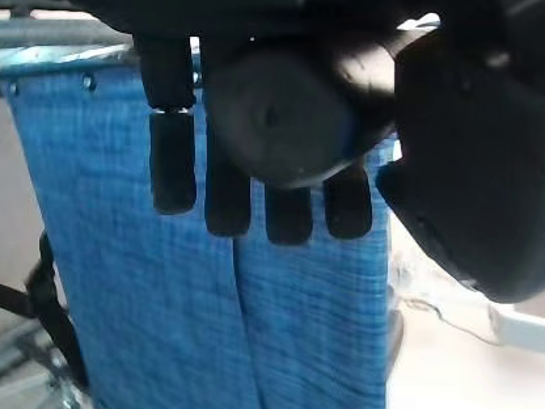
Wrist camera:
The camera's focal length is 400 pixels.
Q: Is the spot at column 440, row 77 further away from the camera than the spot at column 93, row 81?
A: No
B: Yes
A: A
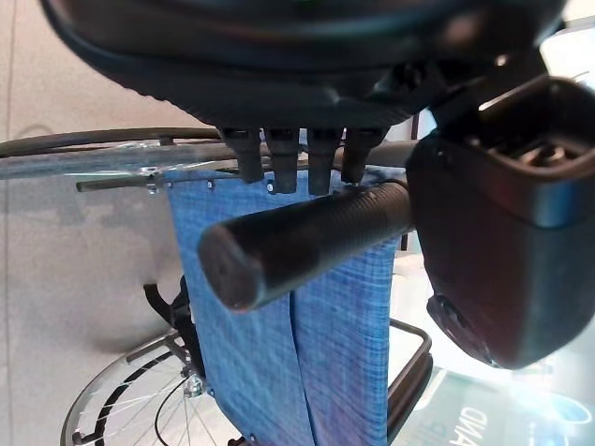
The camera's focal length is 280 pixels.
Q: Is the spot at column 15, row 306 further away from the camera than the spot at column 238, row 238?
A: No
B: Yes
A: B
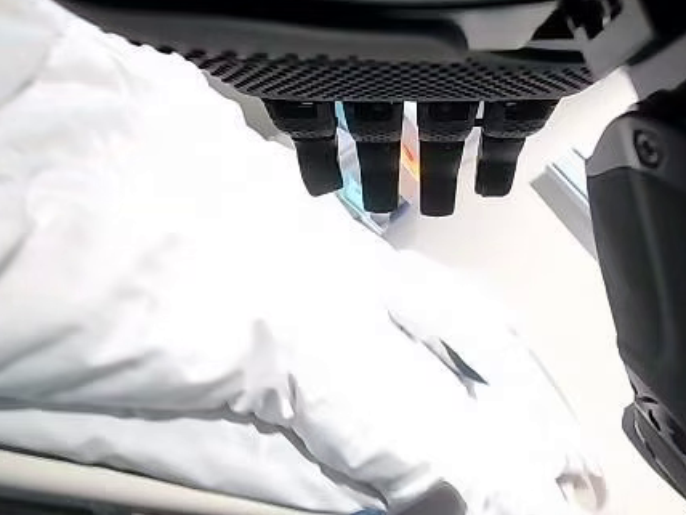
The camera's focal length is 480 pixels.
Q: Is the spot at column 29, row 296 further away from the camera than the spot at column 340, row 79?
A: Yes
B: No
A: A
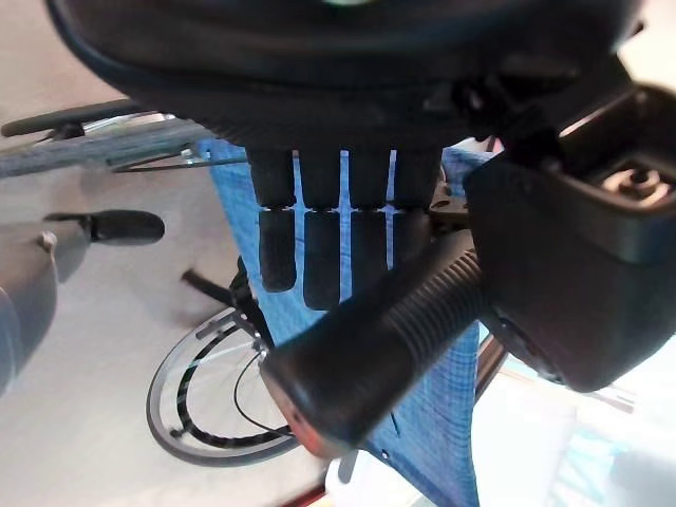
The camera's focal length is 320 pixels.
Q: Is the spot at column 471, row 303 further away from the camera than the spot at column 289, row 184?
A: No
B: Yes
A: A
